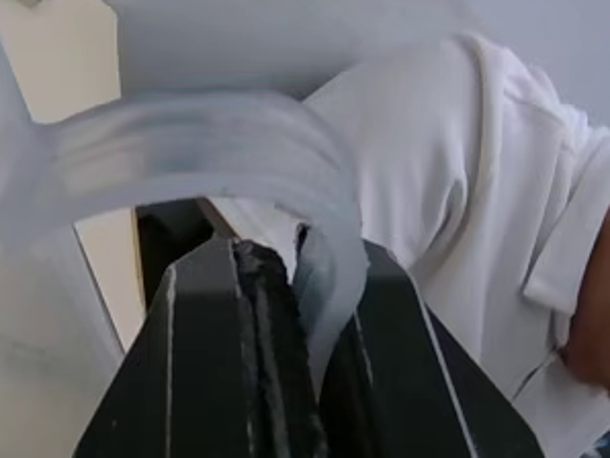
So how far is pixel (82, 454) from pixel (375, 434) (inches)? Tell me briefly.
Just about 0.9 inches.
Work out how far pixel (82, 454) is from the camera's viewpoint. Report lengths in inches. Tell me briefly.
Around 2.4 inches.
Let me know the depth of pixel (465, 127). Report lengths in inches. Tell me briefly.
I'd estimate 23.8 inches.
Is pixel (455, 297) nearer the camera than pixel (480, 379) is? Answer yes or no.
No.
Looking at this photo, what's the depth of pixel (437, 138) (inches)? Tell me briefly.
23.4 inches.
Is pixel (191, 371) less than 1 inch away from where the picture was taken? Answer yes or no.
No.
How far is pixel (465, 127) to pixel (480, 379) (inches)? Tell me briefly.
21.8 inches
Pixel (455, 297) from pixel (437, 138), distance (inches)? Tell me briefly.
Around 5.2 inches, point to point.
